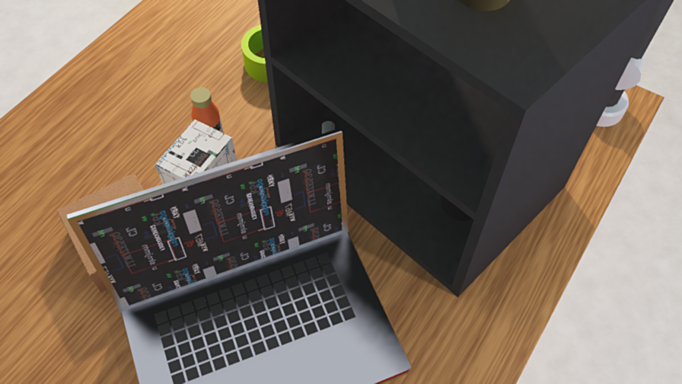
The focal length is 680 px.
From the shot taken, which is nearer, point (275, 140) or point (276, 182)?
point (276, 182)

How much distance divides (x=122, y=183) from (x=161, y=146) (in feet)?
0.425

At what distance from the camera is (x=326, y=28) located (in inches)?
38.66

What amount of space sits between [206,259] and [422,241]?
321 mm

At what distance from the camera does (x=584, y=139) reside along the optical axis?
961 mm

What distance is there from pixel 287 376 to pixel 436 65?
471mm

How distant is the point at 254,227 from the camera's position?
37.06 inches

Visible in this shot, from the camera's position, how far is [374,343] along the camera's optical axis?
0.938m

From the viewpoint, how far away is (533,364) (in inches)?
68.31

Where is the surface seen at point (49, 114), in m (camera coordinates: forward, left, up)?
(1.172, 0.505, 0.134)

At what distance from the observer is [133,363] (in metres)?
0.922

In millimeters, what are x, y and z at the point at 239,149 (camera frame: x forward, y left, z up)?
(1133, 170, 71)

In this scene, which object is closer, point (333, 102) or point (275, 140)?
point (333, 102)

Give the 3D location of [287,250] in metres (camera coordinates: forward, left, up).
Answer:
(1.010, 0.080, -0.087)

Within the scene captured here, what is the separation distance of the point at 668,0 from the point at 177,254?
30.26 inches

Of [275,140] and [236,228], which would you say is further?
[275,140]

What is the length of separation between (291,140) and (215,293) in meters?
0.293

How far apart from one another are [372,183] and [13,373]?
0.583 metres

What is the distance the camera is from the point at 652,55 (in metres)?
2.333

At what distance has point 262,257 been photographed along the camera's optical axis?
998 mm

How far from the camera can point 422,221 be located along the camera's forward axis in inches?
41.05
